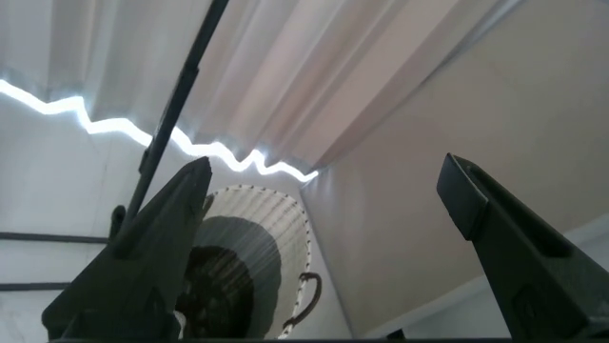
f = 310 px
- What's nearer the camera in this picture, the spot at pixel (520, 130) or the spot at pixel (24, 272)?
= spot at pixel (24, 272)
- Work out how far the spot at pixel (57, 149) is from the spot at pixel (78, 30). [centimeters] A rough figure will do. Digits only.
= 41
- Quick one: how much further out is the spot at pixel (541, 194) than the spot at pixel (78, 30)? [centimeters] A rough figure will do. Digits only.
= 15
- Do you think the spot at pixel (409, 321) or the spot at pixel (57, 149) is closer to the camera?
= spot at pixel (57, 149)
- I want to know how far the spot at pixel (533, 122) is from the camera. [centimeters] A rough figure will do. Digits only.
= 99
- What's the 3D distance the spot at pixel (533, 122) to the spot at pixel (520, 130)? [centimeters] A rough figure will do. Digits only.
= 4
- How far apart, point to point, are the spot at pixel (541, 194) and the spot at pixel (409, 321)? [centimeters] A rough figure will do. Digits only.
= 63
